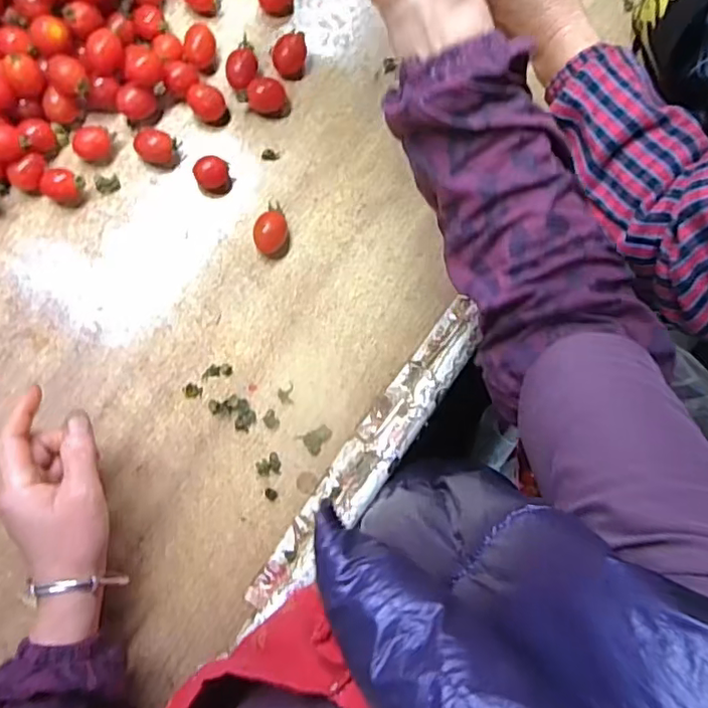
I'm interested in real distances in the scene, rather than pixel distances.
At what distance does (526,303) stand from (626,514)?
0.454ft

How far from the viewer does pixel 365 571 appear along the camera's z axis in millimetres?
210

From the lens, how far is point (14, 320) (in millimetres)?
478

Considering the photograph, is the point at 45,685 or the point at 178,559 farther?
the point at 178,559

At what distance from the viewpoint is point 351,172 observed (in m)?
0.522

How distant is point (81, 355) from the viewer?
0.482 meters

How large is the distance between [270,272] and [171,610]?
0.289 metres

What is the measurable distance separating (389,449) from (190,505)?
0.170 meters

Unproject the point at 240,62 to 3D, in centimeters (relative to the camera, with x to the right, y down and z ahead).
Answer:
(-9.6, -24.7, 49.7)

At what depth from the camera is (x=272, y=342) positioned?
501 mm

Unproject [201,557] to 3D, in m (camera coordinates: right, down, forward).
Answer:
(-0.124, 0.166, 0.478)

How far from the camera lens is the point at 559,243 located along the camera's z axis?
34.0 cm

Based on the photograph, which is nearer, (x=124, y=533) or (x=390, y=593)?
(x=390, y=593)

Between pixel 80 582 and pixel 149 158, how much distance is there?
333mm

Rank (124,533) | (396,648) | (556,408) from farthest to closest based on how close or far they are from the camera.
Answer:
(124,533), (556,408), (396,648)

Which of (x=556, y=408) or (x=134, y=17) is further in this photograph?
(x=134, y=17)

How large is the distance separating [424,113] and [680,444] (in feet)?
0.731

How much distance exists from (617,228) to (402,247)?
183 mm

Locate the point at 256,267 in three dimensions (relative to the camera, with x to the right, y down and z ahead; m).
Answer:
(-0.083, -0.075, 0.504)

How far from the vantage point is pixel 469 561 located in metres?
0.280

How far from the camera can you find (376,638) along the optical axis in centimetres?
19.6

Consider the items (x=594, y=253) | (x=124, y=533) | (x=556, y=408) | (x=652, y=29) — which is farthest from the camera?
(x=124, y=533)

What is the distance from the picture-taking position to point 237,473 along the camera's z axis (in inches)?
19.19
